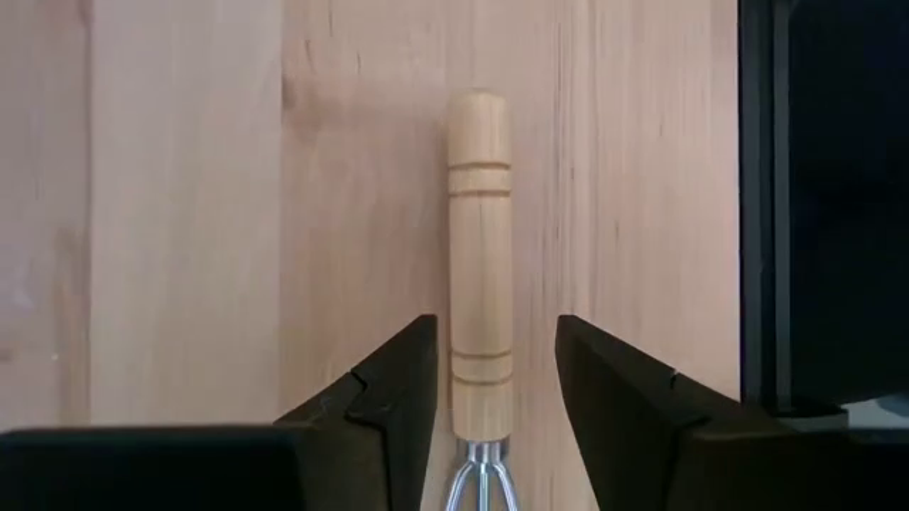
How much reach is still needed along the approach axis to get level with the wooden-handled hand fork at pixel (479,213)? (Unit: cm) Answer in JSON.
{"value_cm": 2.6}
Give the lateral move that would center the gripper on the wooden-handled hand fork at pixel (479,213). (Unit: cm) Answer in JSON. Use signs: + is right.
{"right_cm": -0.4}
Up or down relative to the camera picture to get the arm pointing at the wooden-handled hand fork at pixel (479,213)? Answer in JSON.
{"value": "up"}
